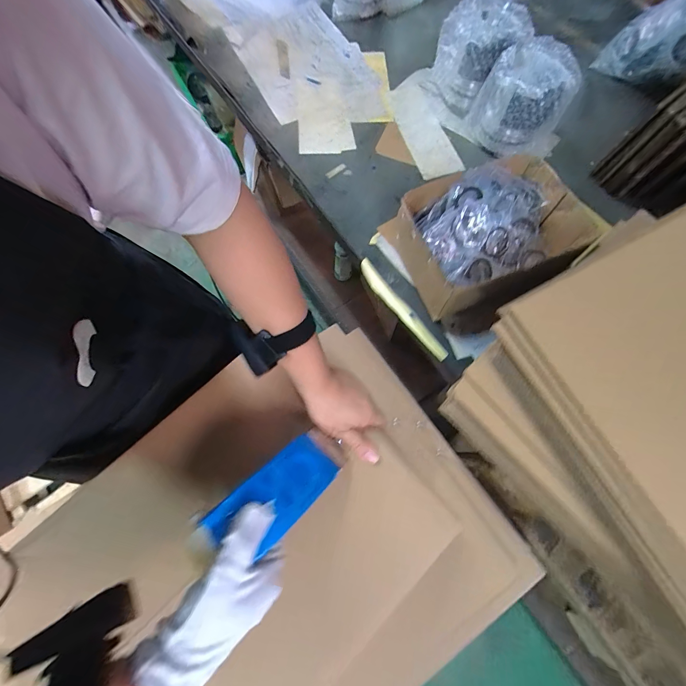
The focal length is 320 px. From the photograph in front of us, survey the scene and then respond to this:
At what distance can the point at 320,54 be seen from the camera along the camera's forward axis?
61.7 cm

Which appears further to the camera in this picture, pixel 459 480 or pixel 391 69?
pixel 391 69

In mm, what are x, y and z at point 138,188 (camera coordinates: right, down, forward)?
(-134, -101, 208)

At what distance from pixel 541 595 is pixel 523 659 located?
0.328m

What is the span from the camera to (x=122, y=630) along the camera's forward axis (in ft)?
0.826

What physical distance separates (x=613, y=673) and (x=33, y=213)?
1311mm

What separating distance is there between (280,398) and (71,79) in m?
0.332

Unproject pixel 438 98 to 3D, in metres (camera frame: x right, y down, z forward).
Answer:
(0.173, -0.442, 0.575)

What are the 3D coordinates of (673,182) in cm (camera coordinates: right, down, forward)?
(48.7, -23.7, 46.7)

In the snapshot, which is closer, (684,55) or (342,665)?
(342,665)

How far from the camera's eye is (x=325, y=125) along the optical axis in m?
0.568

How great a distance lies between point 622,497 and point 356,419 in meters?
0.241

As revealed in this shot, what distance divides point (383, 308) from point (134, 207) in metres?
0.696

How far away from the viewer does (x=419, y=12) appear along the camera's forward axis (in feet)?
2.044

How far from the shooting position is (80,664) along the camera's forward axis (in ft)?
0.728

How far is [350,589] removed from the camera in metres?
0.344

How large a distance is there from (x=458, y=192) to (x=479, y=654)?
136.8cm

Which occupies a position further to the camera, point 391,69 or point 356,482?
point 391,69

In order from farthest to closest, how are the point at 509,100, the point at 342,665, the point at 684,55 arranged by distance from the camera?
the point at 684,55
the point at 509,100
the point at 342,665

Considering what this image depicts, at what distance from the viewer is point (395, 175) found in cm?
53.2

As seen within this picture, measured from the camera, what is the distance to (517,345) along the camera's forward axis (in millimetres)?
294

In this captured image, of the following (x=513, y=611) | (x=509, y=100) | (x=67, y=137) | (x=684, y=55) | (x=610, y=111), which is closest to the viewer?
(x=67, y=137)

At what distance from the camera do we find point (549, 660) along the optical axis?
947 millimetres
